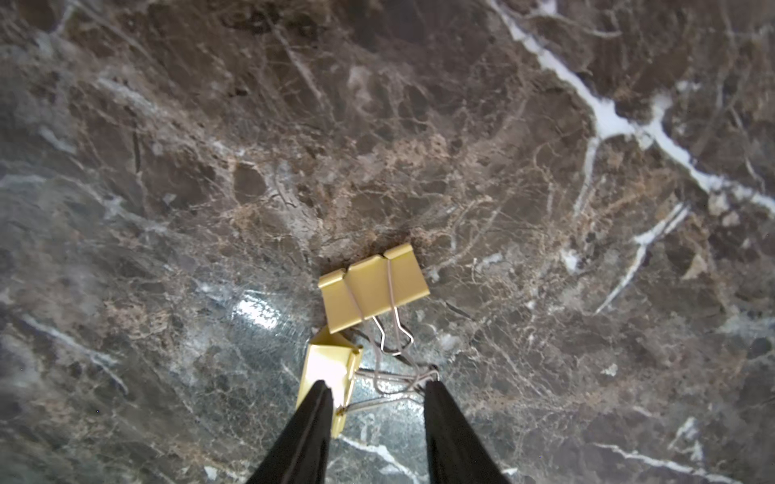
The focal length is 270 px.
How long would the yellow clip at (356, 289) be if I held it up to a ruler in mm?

~49 millimeters

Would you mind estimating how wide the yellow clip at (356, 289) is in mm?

~26 millimeters

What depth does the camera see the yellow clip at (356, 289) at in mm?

~133 millimeters

